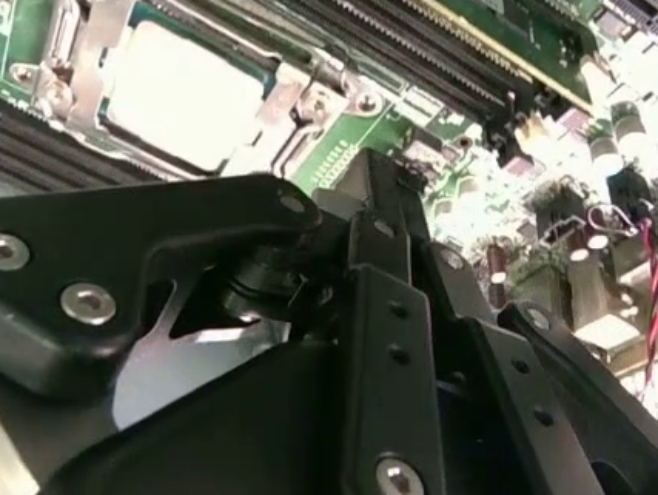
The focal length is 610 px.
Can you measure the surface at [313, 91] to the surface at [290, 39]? Roughly 16 mm.
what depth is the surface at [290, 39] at Roughly 165 mm.
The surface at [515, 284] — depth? Roughly 229 mm.
